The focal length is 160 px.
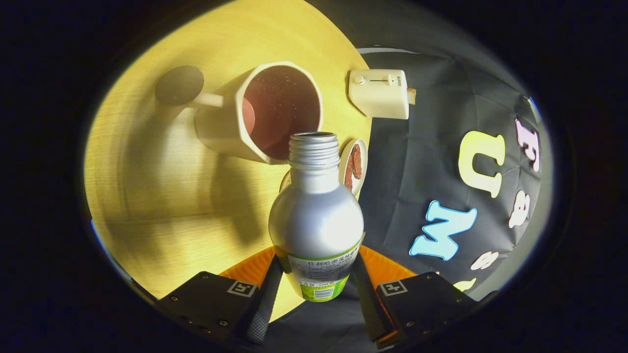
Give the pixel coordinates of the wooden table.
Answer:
(162, 196)

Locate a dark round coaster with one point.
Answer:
(179, 85)

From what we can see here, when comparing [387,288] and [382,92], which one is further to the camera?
[382,92]

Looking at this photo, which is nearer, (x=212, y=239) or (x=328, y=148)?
(x=328, y=148)

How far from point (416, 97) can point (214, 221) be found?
91.2 cm

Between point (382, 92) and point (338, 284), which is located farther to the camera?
point (382, 92)

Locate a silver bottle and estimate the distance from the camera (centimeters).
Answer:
(316,215), 8.2 centimeters

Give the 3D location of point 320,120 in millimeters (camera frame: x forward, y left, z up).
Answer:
(128, -3, 61)

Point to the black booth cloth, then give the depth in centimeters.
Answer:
(441, 162), 55.8 centimeters

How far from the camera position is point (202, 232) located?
0.511ft

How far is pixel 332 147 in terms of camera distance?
0.08 meters

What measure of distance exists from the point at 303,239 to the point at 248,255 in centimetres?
19.9

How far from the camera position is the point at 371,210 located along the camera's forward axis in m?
0.74

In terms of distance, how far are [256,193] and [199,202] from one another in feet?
0.29

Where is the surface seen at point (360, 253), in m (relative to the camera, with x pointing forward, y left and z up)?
(0.118, -0.035, -0.067)

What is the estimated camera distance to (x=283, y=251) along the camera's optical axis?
0.303ft

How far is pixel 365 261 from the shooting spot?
106 millimetres

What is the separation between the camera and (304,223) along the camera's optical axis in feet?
0.27

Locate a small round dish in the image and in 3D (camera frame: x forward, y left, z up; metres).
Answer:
[354, 166], at (0.475, -0.111, 0.055)

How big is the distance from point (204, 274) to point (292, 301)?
1.669 ft

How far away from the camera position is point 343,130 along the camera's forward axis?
0.41 m

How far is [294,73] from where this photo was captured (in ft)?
0.32
